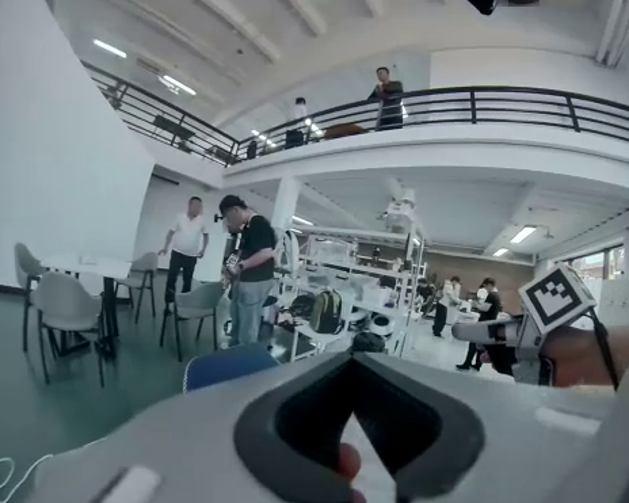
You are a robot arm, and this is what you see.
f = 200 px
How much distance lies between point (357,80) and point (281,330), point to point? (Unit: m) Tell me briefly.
Taking depth into account, point (357,80) and point (281,330) are 5.60 meters apart.
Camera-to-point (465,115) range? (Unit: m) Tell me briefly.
From the viewpoint of this photo, point (465,115) is 1.75 meters away.
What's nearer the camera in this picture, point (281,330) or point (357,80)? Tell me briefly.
Of point (281,330) and point (357,80), the one in front from the camera's view is point (281,330).
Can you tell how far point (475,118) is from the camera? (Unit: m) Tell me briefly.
Seen from the camera, point (475,118) lies at a depth of 1.64 meters.
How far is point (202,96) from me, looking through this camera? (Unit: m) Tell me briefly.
In camera coordinates, point (202,96) has a depth of 5.48 meters.
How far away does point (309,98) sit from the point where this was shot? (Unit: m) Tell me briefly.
The distance between the lens and point (309,98) is 4.96 meters.
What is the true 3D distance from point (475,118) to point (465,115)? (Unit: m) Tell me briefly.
From point (475,118) to point (465,115) it is 0.15 meters.
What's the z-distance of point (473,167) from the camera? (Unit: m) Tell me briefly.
The depth of point (473,167) is 1.52 meters.
